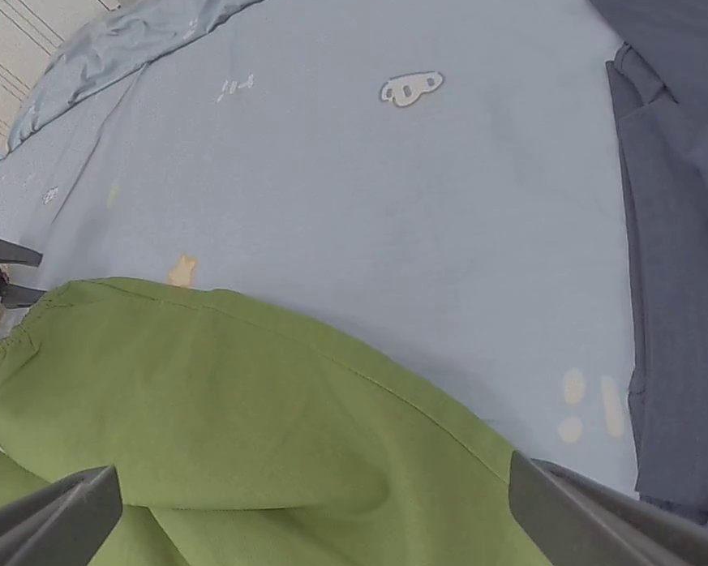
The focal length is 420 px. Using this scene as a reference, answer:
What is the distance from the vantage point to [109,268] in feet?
1.25

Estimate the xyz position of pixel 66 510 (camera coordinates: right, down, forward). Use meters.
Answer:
(-0.052, 0.043, 0.062)

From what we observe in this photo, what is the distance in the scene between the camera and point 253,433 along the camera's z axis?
0.20m

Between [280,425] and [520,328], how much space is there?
0.12 meters

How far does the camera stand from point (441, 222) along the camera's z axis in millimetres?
243

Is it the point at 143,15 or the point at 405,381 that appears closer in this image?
the point at 405,381

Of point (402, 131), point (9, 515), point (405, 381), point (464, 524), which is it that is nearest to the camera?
point (9, 515)

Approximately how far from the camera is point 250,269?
11.53 inches

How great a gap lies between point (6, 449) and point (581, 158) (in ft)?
1.47

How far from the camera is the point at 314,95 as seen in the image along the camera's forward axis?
35.6 centimetres

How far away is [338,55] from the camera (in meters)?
0.37

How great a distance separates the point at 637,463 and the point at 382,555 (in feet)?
0.37

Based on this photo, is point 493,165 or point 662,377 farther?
point 493,165

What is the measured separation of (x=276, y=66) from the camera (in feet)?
1.36

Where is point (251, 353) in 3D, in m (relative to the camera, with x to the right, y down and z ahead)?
(-0.056, 0.039, 0.223)

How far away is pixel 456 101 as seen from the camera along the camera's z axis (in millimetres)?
280

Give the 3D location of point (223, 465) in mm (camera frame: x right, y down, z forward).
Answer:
(-61, 89, 187)

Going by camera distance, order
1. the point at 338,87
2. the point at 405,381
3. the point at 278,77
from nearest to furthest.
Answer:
the point at 405,381
the point at 338,87
the point at 278,77

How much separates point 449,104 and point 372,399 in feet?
0.69

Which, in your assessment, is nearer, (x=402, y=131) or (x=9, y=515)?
(x=9, y=515)

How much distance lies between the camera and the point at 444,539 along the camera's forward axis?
0.14 metres

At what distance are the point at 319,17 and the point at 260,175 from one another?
0.779 ft
